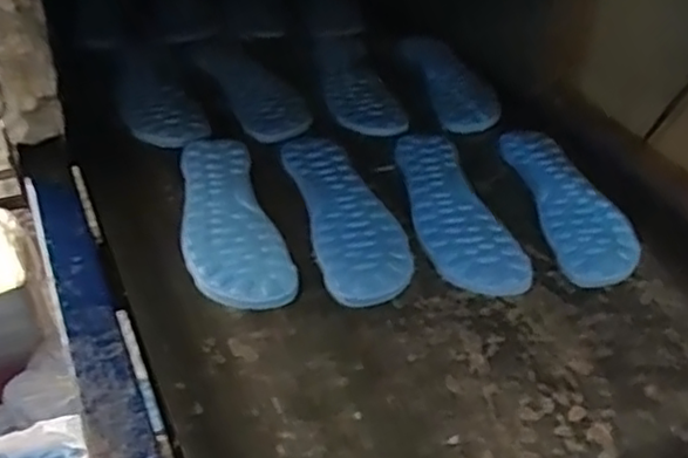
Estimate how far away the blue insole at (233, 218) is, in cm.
69.2
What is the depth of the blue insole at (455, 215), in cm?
72.9
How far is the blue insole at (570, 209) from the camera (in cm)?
75.1
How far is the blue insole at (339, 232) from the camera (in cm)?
71.4
